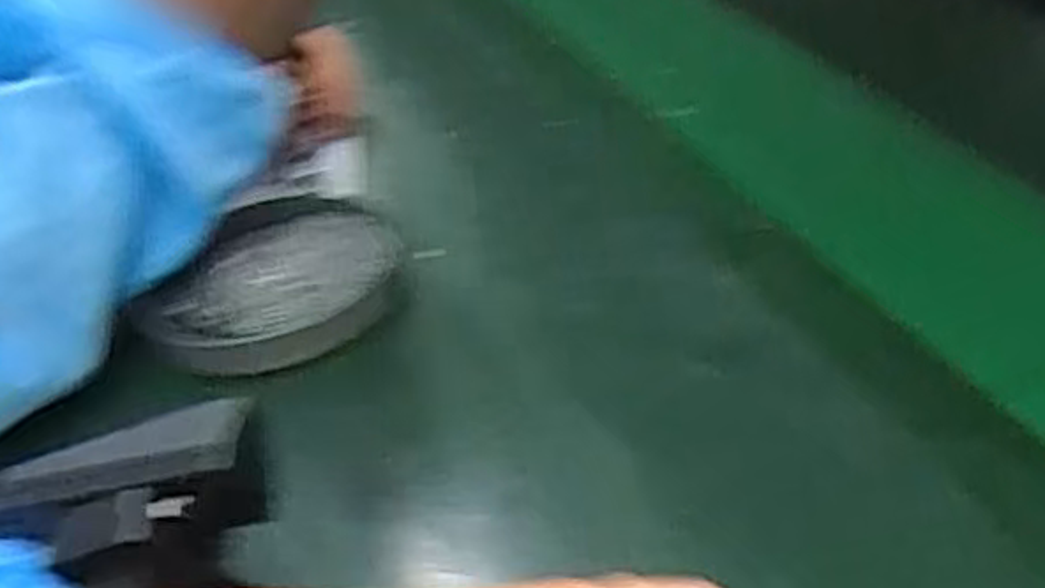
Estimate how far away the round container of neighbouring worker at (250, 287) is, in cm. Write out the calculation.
Opposite edges: (149, 348), (394, 226)
Physical size ≈ 12.6 cm
Size in pixels = √((394 - 149)² + (348 - 226)²) = 274 px
Focal length ≈ 1070 px
Distance from the camera = focal length × physical size / size in pixels = 1070 × 12.6 / 274 = 49.2 cm
